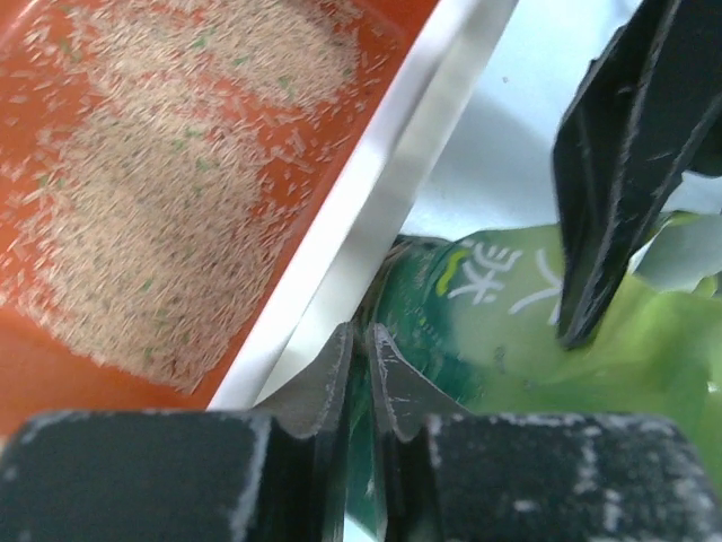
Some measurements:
Query: need distance the surface at (23, 63) to the surface at (11, 283)
Use meters.
Result: roughly 0.136m
Query: Which is further off, the surface at (518, 38) or the surface at (93, 379)?
Result: the surface at (518, 38)
Query: Which one is more distant from the lens: the surface at (11, 283) or the surface at (323, 328)?
Result: the surface at (11, 283)
